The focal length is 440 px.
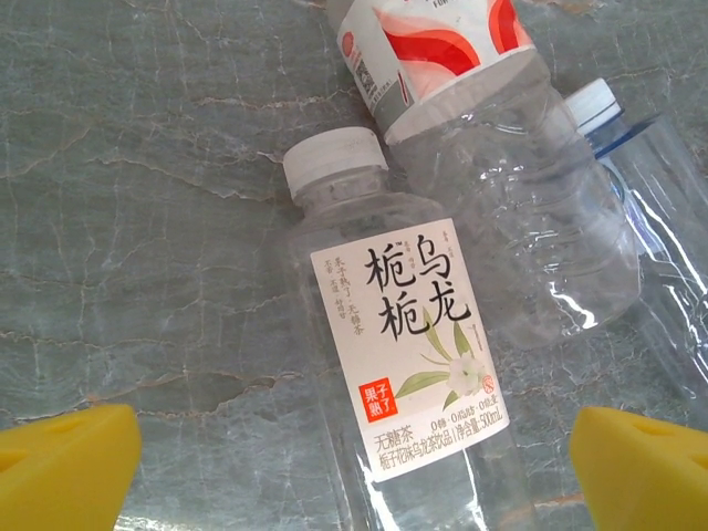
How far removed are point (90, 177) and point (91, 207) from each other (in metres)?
0.013

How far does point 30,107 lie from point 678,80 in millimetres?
342

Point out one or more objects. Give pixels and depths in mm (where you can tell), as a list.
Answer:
- blue-capped bottle (654, 188): 247 mm
- clear tea bottle (397, 354)
- red-and-white bottle (465, 112): 164 mm

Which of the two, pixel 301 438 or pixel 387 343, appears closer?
pixel 387 343

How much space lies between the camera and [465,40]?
0.512 ft

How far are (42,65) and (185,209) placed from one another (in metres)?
0.082

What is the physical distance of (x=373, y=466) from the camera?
14.5cm

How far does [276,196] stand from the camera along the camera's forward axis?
7.69 inches

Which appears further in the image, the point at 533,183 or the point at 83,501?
the point at 533,183

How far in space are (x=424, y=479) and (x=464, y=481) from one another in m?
0.017

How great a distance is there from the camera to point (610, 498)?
81 millimetres

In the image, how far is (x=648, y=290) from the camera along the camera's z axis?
0.786 feet

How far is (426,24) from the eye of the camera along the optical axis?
0.156 meters

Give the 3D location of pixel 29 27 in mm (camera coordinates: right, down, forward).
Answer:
(-132, -99, 178)

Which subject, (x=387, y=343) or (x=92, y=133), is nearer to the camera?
(x=387, y=343)

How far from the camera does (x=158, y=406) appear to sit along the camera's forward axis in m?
0.176

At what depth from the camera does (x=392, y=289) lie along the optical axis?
15.2cm

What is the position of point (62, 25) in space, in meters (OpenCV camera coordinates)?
(-0.120, -0.101, 0.181)
